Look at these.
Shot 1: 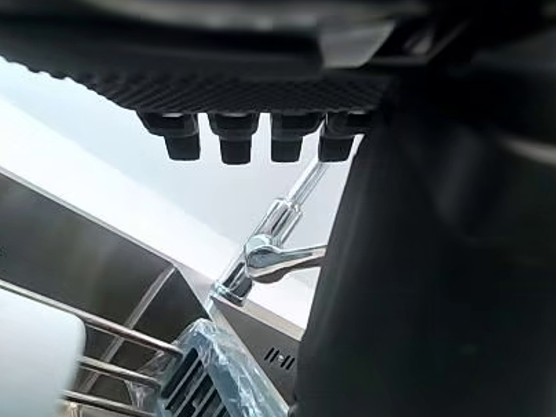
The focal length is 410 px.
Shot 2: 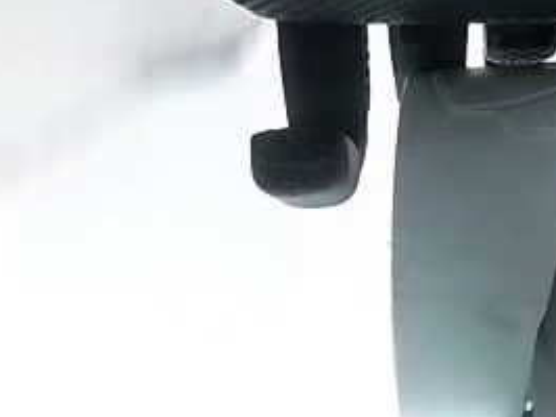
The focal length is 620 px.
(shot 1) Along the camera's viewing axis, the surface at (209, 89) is 6.5 centimetres out.
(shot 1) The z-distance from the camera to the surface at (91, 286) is 42.0 centimetres.
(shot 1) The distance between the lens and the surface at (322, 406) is 6.5 centimetres.
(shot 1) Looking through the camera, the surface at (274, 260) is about 45.9 centimetres away.
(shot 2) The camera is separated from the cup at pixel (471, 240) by 9.7 centimetres.
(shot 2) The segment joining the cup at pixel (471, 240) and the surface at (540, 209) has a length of 1.2 centimetres.
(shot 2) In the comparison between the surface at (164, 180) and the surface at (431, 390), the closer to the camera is the surface at (431, 390).
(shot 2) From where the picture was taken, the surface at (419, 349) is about 10.5 centimetres away.
